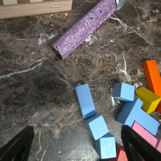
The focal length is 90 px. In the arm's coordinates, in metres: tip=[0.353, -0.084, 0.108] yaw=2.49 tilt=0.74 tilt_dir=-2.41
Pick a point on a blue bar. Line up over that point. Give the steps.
Blue bar: at (85, 100)
Going straight down, the gripper lands at: (68, 117)
Offset right in the picture ~ 0.032 m
Offset up in the picture ~ 0.031 m
Picture right, in the arm's axes = (cos(yaw), sin(yaw)) = (cos(2.49), sin(2.49)) = (-0.795, 0.606)
Picture up, in the arm's axes = (-sin(yaw), cos(yaw)) = (-0.606, -0.795)
Move = offset right * picture right + offset up * picture up = 0.032 * (-0.795, 0.606) + 0.031 * (-0.606, -0.795) = (-0.044, -0.005) m
Goal = tip + move = (0.353, -0.084) + (-0.044, -0.005) = (0.309, -0.089) m
Length of the move = sqrt((-0.044)**2 + (-0.005)**2) = 0.044 m
Lined up already (within 0.02 m)? 0.044 >= 0.02, so no
